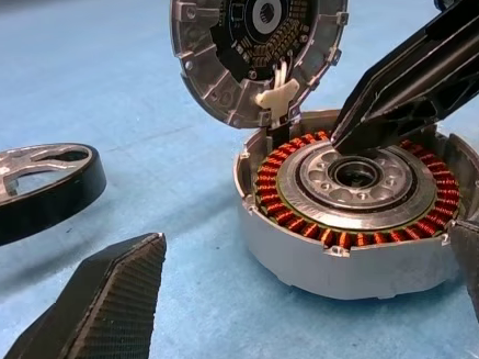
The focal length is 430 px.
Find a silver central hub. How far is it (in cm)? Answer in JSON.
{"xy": [381, 190], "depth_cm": 14.7}
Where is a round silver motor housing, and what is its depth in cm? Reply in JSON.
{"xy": [381, 270], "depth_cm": 12.7}
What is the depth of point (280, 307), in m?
0.148
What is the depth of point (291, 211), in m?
0.142
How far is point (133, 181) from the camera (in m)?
0.210
